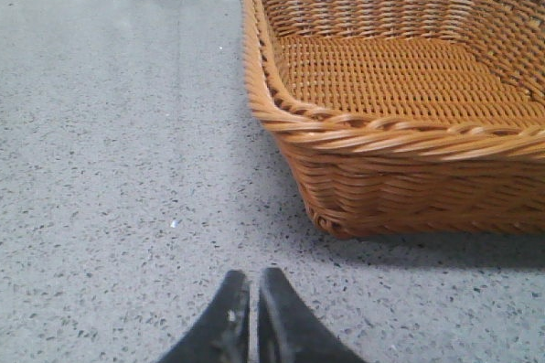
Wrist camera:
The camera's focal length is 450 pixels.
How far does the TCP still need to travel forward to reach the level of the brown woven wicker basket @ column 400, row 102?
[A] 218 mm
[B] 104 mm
A
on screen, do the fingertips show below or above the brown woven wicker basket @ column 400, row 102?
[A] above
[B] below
B
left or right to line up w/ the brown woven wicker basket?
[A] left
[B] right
B
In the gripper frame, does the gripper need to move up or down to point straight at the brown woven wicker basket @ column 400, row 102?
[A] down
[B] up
B
